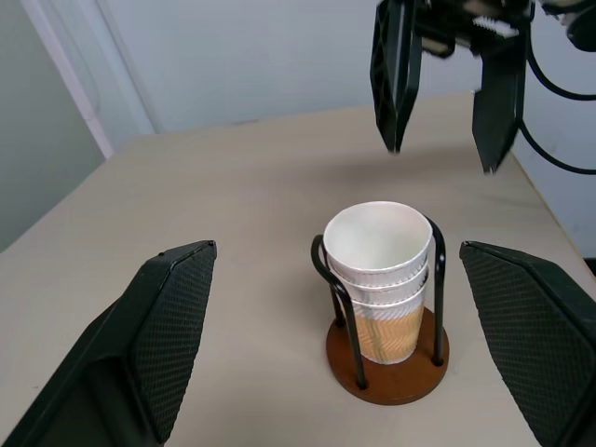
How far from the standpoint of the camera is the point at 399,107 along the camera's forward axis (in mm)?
155

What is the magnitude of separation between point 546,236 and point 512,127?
25.9 cm

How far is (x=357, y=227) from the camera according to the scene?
0.275m

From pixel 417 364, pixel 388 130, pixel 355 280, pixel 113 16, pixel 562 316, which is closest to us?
pixel 562 316

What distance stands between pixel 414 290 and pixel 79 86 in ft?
2.980

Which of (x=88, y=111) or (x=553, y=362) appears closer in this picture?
(x=553, y=362)

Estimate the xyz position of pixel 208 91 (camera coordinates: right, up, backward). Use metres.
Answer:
(-0.219, 0.326, -0.879)

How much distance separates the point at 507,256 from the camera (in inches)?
3.22

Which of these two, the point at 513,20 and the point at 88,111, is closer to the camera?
the point at 513,20

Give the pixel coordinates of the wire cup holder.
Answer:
(387,372)

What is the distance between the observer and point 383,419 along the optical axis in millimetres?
272

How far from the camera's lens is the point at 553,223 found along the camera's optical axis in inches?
15.30

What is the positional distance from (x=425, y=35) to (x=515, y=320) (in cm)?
15.9

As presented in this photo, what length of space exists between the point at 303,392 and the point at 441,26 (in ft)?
0.895

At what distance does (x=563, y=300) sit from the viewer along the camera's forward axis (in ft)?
0.214

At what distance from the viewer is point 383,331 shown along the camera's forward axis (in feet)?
0.833

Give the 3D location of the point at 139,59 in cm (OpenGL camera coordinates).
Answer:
(-37.6, 39.6, -85.3)

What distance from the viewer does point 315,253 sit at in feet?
0.802
